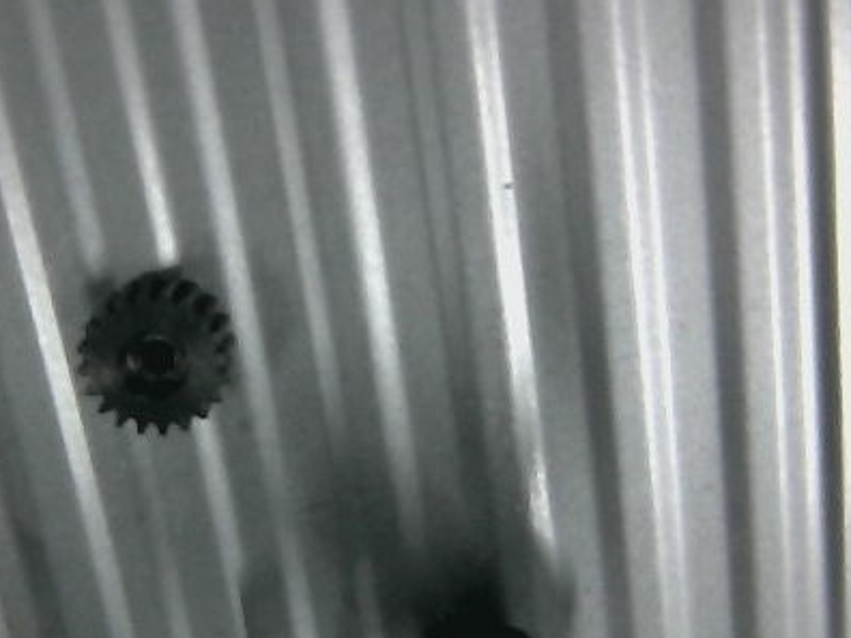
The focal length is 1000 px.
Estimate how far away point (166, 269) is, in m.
0.15
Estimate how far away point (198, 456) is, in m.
0.15
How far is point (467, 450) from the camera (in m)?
0.15
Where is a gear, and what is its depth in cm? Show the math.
Position in the image: (157, 344)
Edge pixels: (113, 412), (207, 294)
Size in pixels = √((207 − 113)² + (412 − 294)²) = 151 px
Physical size ≈ 2.1 cm
Depth = focal length × physical size / size in pixels = 1000 × 2.1 / 151 = 13.9 cm
